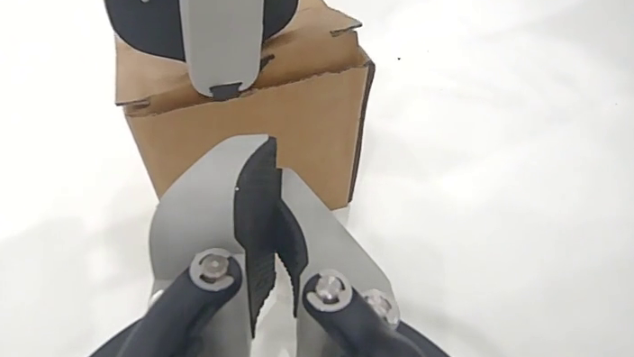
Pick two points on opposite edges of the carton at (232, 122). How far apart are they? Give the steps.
Physical span ≈ 8.9 cm
Edges: (141, 157), (373, 71)
Span in pixels = √((373 − 141)² + (157 − 71)²) = 247 px
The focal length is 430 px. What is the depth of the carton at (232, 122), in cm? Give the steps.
Depth = focal length × physical span ÷ span in pixels = 430 × 8.9 ÷ 247 = 15.5 cm
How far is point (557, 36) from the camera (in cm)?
28.5
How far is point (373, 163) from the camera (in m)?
0.223
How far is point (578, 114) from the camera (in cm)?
23.6
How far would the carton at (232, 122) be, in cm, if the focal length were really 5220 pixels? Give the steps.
Depth = focal length × physical span ÷ span in pixels = 5220 × 8.9 ÷ 247 = 188.1 cm
